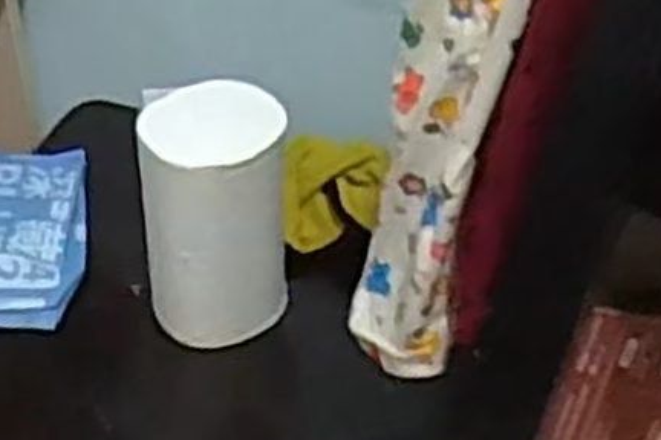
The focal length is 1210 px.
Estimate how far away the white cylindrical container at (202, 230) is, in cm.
78.6
